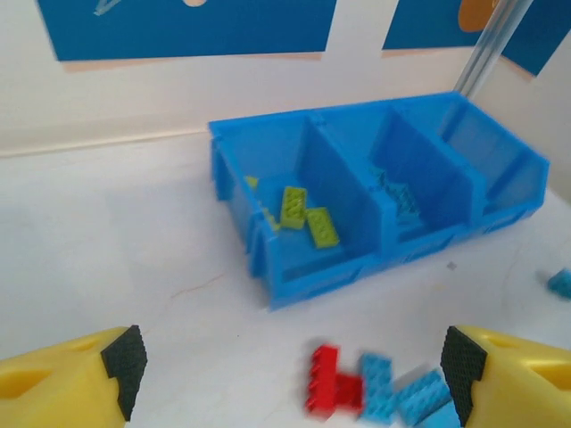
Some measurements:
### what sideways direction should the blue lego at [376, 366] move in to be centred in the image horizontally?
left

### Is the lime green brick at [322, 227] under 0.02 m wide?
no

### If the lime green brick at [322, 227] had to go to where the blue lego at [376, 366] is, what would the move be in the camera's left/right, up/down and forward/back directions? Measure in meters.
0.044 m right; 0.141 m down; 0.122 m back

